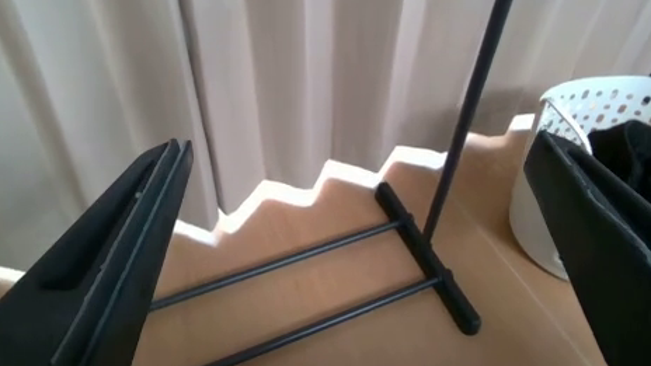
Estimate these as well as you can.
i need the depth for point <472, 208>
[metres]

around 1.166 m

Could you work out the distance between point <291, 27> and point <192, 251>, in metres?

around 0.551 m

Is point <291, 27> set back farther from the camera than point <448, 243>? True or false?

false

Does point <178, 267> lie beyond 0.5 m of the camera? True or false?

true

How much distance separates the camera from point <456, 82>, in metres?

around 1.102 m

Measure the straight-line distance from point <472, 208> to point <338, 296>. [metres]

around 0.425 m

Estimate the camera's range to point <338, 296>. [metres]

around 0.985 m

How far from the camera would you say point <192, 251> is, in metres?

around 1.046 m

